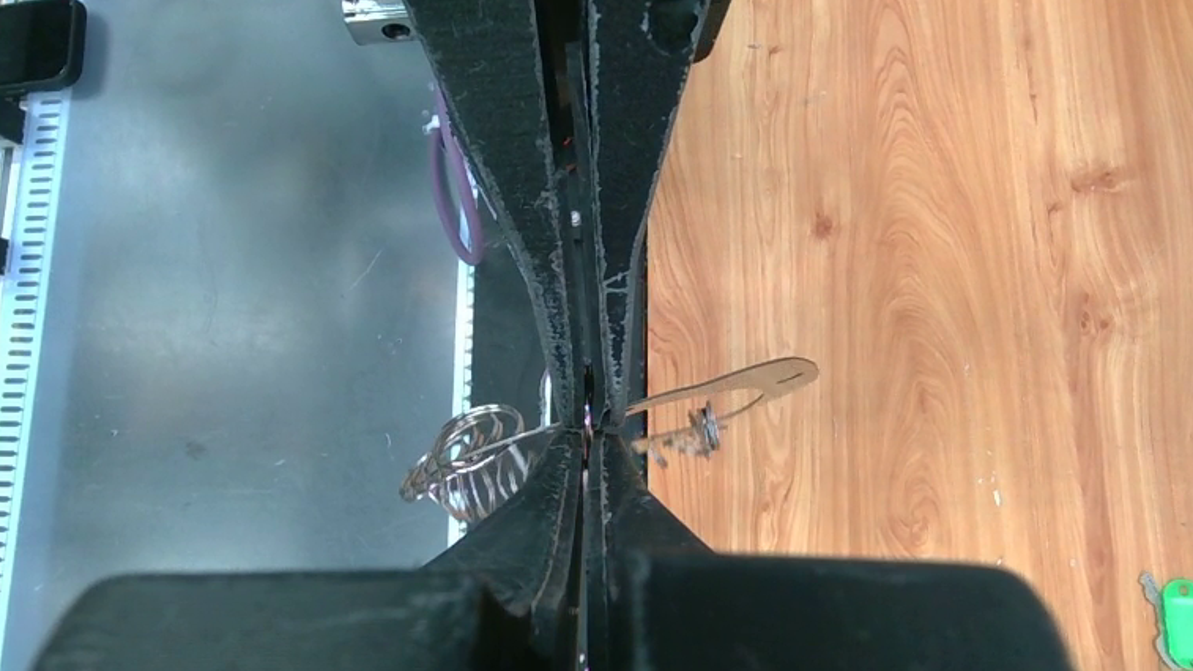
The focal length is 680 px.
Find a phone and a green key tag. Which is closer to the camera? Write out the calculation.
Phone: pixel (3, 49), depth ≈ 54.6 cm
Green key tag: pixel (1182, 596), depth ≈ 38.1 cm
Compare the depths: 38.1 < 54.6
Closer: green key tag
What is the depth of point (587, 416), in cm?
13.3
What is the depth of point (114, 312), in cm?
51.4
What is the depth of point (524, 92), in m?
0.09
